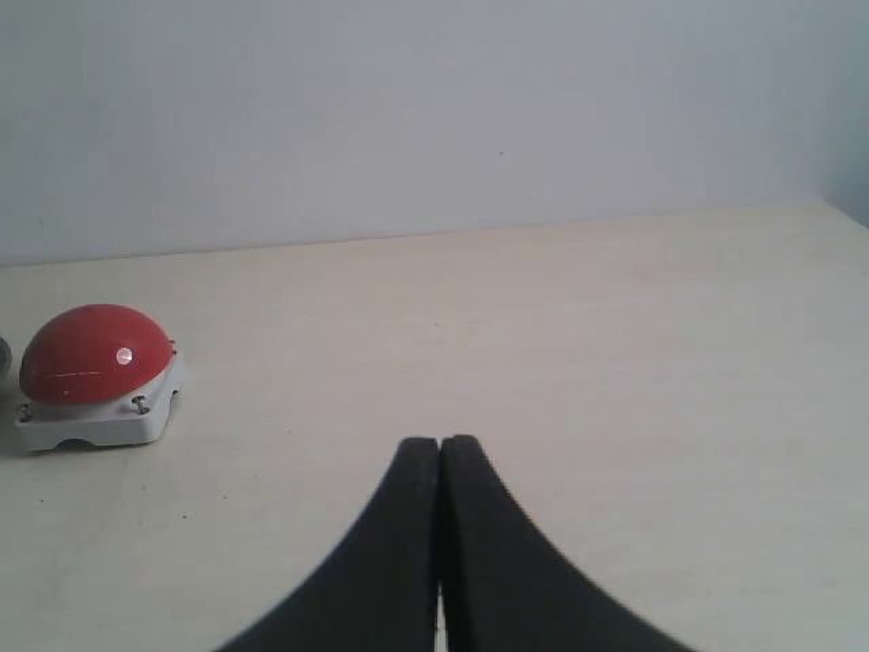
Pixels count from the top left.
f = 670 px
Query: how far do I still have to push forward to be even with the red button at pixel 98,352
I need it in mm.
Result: 283 mm
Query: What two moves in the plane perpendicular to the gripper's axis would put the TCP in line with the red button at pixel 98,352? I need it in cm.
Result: 20.6 cm left, then 10.3 cm down
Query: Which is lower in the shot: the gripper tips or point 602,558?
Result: point 602,558
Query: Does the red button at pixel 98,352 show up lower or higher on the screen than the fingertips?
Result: higher
